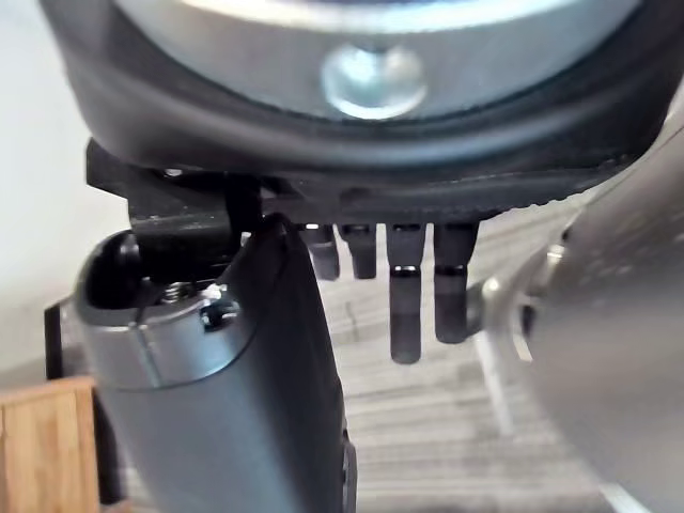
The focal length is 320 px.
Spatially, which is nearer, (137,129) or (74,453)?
(137,129)

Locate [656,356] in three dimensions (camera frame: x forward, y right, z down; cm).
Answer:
(14.1, 13.7, 4.3)

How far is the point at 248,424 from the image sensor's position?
2.18 inches

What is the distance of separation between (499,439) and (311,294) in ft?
2.230

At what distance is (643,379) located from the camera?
0.144 meters

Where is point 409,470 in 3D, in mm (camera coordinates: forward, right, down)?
(678, 129, 441)

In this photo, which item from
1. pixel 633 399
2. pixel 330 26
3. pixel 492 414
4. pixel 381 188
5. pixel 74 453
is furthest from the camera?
pixel 74 453

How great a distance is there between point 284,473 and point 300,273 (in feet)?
0.129

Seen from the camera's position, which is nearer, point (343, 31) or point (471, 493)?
point (343, 31)

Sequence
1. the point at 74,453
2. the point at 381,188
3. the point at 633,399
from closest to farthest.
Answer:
1. the point at 381,188
2. the point at 633,399
3. the point at 74,453

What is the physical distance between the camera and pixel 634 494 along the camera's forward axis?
0.146m

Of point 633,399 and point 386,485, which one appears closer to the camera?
point 633,399

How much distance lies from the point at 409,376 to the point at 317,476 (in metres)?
0.639

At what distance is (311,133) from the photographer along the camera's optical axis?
5.1cm

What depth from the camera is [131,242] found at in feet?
0.199

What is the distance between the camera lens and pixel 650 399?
14.2 cm

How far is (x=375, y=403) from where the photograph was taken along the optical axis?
27.82 inches

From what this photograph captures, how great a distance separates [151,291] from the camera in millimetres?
57

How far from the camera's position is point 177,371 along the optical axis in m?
0.048

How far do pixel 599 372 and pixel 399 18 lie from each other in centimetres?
19.5

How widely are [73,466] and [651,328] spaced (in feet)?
4.094

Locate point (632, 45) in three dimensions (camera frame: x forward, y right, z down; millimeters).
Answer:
(46, 42, -32)

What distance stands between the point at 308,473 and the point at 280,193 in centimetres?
6.0
